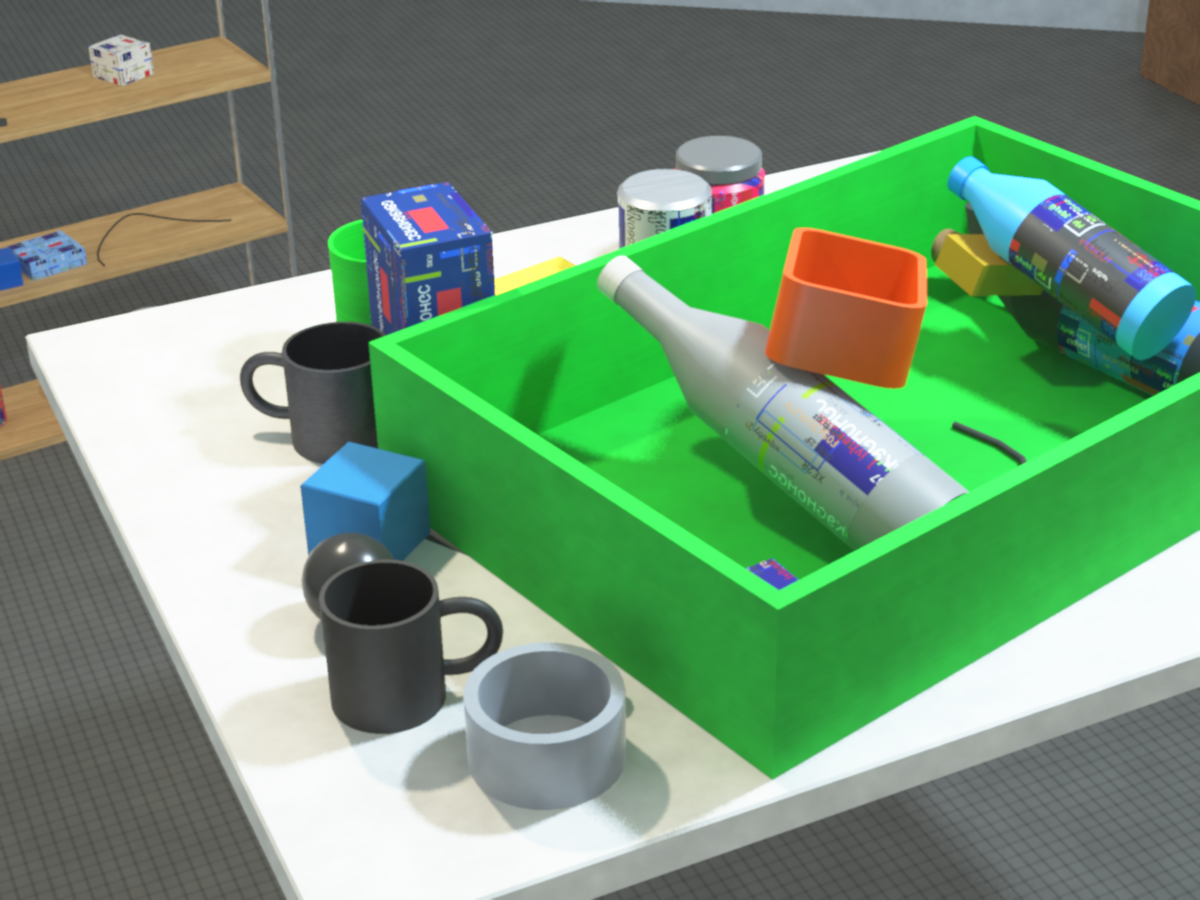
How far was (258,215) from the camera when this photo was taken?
3.007 m

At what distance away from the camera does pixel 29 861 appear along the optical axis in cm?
218.6

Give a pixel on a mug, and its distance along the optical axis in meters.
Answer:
(395, 656), 1.163 meters

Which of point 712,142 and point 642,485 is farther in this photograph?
point 712,142

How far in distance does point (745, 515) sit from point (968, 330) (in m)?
0.325

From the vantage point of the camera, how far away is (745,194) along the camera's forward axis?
162.3 cm

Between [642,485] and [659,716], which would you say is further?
[642,485]

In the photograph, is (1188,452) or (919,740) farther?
(1188,452)

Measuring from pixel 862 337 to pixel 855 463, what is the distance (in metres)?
0.083

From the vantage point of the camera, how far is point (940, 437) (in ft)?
4.790

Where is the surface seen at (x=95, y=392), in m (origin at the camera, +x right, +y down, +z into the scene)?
(-0.388, -0.044, 1.547)

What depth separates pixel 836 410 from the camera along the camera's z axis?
129.6 centimetres

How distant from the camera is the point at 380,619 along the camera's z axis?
4.033 ft

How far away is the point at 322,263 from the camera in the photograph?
134.97 inches

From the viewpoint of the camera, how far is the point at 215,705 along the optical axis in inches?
47.92

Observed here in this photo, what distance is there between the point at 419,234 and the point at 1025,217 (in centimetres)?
43.7

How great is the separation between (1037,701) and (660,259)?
457mm

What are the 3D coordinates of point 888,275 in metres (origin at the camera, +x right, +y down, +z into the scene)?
(0.205, -0.124, 1.428)
